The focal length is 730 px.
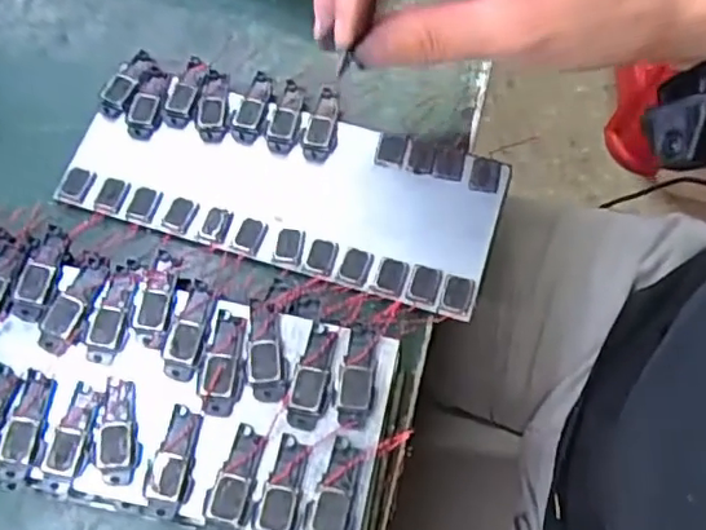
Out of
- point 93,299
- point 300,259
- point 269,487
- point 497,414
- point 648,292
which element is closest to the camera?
point 269,487

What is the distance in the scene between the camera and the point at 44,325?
284 millimetres

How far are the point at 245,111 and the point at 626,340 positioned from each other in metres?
0.24

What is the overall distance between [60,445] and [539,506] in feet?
0.86

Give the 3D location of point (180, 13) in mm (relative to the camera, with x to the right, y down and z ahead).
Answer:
(-93, -136, 393)

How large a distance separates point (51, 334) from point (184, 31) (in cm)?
19.1

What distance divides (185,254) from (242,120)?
0.07m

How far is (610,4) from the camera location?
0.26 meters

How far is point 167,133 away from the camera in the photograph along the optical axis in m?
0.35

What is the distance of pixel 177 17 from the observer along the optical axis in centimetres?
39.4

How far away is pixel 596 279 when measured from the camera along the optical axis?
1.432 ft

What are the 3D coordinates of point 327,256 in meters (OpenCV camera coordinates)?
(-0.011, -0.004, 0.327)

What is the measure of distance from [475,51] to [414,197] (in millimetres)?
86

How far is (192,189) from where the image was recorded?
1.115 ft

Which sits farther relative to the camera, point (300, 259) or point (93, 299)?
point (300, 259)

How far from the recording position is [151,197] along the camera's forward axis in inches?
13.39

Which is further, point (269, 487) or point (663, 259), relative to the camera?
point (663, 259)

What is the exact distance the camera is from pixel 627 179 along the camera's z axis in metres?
1.11

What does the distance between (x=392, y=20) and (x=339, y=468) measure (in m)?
0.17

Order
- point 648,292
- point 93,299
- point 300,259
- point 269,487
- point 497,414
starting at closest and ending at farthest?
point 269,487 → point 93,299 → point 300,259 → point 648,292 → point 497,414

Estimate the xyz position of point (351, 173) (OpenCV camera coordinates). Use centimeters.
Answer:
(-0.1, -4.4, 34.8)

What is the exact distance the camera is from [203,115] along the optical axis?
0.35 m

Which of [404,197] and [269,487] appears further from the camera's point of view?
[404,197]
